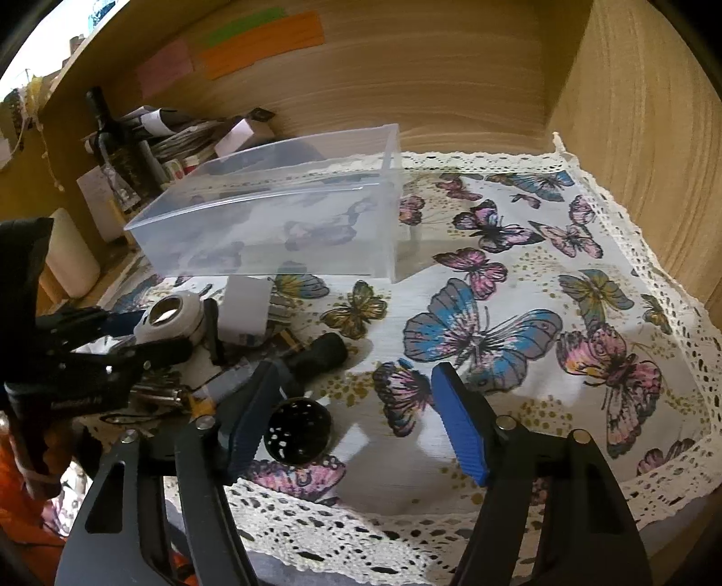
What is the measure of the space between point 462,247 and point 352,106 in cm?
29.4

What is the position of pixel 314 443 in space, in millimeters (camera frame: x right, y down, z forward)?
(-18, 65, 112)

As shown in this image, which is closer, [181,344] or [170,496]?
[170,496]

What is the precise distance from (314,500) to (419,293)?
13.7cm

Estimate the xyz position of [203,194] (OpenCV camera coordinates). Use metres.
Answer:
(-0.202, -0.141, 0.316)

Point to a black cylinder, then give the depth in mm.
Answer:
[320,353], 144 mm

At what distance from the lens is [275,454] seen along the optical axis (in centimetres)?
10.7

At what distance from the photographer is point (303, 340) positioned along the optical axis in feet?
0.550

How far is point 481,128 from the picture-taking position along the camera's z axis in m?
0.323

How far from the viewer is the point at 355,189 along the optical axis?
14.7 centimetres

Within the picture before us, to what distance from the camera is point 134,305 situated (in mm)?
230

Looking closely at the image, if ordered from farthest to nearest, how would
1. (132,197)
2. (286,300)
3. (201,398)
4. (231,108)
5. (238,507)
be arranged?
(231,108), (132,197), (286,300), (201,398), (238,507)

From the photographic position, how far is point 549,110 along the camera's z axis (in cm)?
24.9

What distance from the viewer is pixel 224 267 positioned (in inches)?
8.68

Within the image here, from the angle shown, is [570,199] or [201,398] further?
[570,199]

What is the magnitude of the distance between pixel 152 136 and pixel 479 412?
51.4cm

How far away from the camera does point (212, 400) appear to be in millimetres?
134

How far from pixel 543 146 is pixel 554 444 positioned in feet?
1.403

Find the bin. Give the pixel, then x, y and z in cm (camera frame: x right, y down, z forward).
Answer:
[271,225], at (-5.5, -5.0, 17.7)
